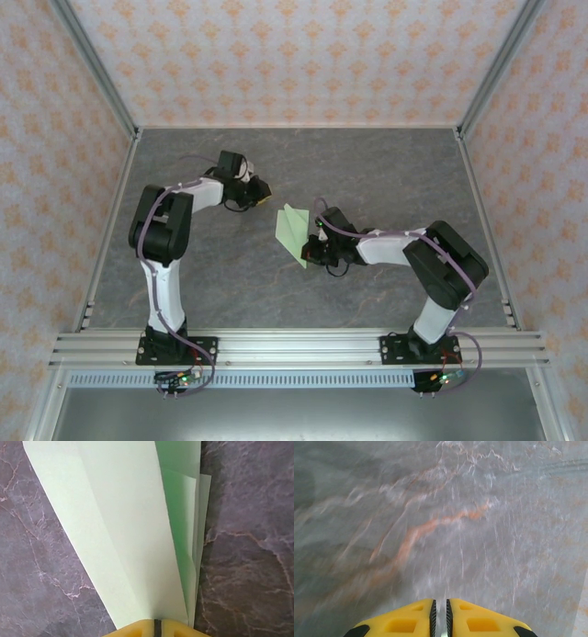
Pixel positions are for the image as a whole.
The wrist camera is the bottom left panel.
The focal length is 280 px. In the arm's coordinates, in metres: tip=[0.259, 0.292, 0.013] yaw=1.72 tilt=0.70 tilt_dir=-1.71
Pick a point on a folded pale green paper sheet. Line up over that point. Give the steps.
Folded pale green paper sheet: pixel (116, 469)
Spot straight below the gripper: (164, 632)
Error right in the image ≈ -0.017 m
Error up in the image ≈ 0.054 m
Image right, in the arm's axes = (cos(yaw), sin(yaw)) = (cos(1.72), sin(1.72)) = (-0.149, 0.989)
Image up, in the arm's axes = (-sin(yaw), cos(yaw)) = (-0.989, -0.149)
Move = error right × image right + error up × image up = -0.017 × (-0.149, 0.989) + 0.054 × (-0.989, -0.149) = (-0.051, -0.025) m
New position = tip + move = (0.259, 0.292) + (-0.051, -0.025) = (0.208, 0.267) m
Length of the move = √((-0.051)² + (-0.025)²) = 0.057 m
Lined up already (within 0.02 m)? 0.057 ≥ 0.02, so no
